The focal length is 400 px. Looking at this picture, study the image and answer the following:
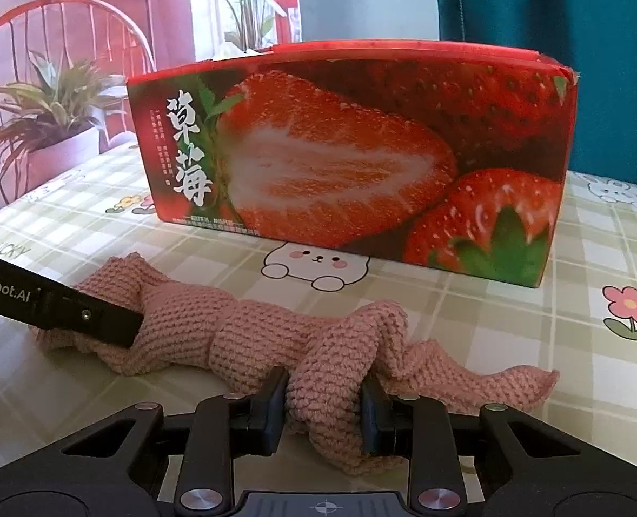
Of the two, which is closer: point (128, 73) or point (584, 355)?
point (584, 355)

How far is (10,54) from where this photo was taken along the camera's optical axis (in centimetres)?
41.0

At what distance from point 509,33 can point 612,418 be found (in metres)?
0.422

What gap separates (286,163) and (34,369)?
0.198 m

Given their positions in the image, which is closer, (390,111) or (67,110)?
(390,111)

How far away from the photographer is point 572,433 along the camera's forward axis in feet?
0.430

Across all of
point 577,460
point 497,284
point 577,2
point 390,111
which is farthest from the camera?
point 577,2

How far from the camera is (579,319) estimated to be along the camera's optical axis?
0.615 feet

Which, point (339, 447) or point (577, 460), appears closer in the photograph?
point (577, 460)

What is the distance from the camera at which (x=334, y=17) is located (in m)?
1.744

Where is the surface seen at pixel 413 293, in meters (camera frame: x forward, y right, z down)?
(0.221, 0.053, 0.019)

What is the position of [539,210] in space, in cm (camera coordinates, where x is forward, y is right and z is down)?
(18.8, 11.5, -2.7)

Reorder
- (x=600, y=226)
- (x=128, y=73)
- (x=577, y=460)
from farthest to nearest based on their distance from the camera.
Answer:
(x=128, y=73)
(x=600, y=226)
(x=577, y=460)

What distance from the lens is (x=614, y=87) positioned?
332mm

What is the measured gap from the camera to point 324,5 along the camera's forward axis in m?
1.723

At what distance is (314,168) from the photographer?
236 millimetres

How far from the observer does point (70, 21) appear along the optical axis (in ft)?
1.565

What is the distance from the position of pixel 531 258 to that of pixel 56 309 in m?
0.243

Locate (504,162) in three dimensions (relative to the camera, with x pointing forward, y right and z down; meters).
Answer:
(0.185, 0.093, -0.050)

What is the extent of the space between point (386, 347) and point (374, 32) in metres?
1.983

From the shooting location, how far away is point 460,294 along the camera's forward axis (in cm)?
21.7

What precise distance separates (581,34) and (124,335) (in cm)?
49.7

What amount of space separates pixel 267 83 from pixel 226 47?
703 millimetres
